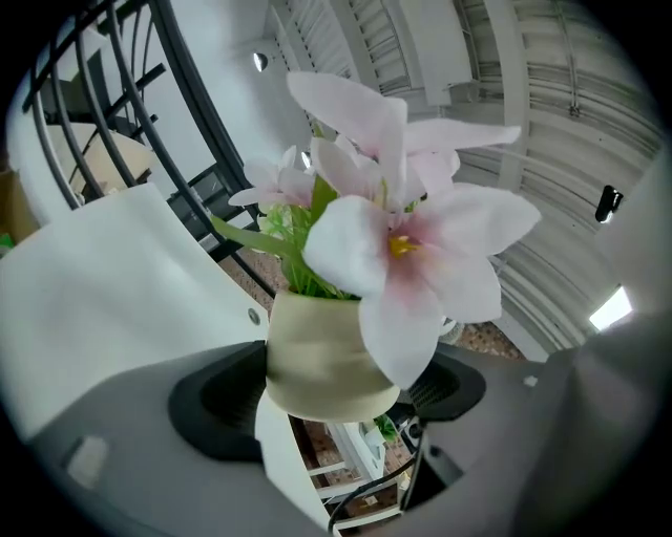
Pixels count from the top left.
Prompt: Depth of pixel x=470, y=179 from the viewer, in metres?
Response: 1.39 meters

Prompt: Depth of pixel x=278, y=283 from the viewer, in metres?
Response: 2.79 meters

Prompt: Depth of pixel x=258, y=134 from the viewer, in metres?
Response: 3.81 meters

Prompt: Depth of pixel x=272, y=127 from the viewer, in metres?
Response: 3.85 meters

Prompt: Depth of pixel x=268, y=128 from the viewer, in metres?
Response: 3.82 meters

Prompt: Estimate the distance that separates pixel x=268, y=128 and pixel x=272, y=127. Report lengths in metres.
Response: 0.14 meters

